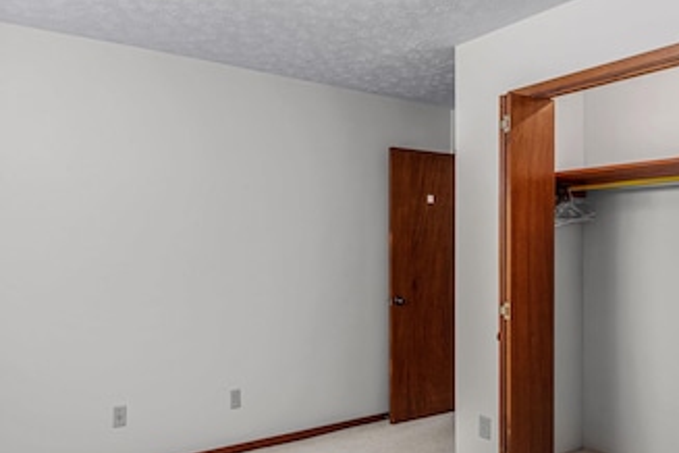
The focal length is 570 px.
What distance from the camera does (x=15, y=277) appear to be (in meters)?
2.77

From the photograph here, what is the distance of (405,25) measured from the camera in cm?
300

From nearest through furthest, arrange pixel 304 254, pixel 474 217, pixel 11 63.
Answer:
pixel 11 63
pixel 474 217
pixel 304 254

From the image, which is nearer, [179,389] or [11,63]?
[11,63]

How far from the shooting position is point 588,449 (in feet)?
12.4

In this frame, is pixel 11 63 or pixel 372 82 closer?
pixel 11 63

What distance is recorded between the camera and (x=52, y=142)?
9.47ft

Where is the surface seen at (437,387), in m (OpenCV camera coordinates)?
(0.73, 1.25, 4.47)

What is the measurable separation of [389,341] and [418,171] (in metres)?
1.31

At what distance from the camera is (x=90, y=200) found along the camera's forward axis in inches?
119

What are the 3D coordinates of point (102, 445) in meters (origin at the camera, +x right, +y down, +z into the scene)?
(-1.33, 1.23, 3.02)

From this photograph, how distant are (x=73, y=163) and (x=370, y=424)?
274cm

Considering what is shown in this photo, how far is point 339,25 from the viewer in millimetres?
2953

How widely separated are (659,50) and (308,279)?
2.40m

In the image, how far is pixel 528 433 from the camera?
283 centimetres

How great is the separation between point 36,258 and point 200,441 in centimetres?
148

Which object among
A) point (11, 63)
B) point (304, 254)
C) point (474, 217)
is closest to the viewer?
point (11, 63)

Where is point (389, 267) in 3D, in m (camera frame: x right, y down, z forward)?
(0.35, 0.31, 4.31)

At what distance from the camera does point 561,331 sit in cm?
366

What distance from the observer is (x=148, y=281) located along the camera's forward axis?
322 cm

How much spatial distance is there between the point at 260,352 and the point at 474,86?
209 centimetres

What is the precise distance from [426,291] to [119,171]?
247 centimetres
